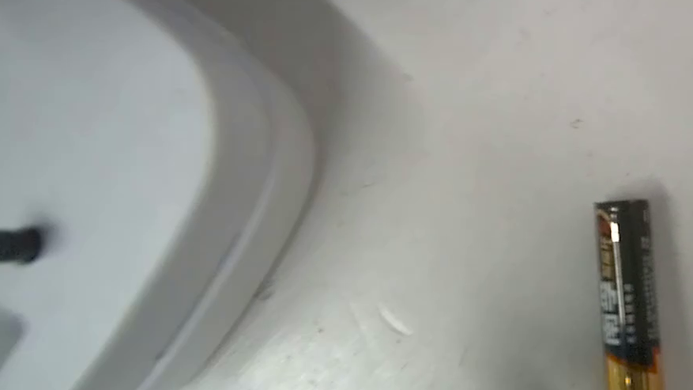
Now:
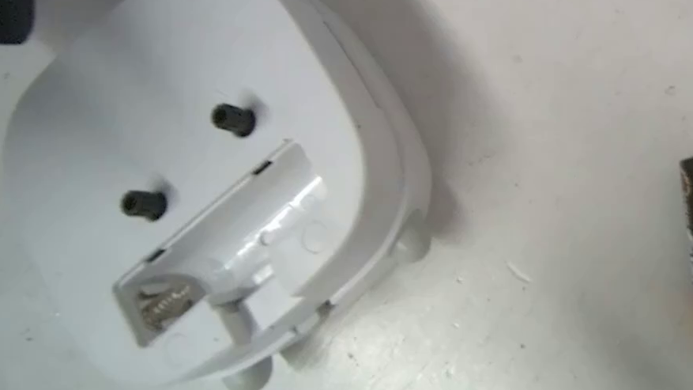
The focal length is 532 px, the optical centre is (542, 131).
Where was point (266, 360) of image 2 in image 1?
out of view
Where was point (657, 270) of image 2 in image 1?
[552, 323]
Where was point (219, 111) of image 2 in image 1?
moved
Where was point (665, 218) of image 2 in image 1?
[565, 265]
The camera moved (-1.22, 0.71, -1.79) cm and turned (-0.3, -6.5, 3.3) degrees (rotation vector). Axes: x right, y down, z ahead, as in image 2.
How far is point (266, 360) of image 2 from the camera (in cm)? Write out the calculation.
Match in image 1: out of view, so can't triangulate
Estimated depth ≈ 15.0 cm
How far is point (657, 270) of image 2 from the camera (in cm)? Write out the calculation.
Match in image 1: (552, 323)
Lens distortion: small, but non-square pixels can throw off triangulation
Estimated depth ≈ 15.0 cm
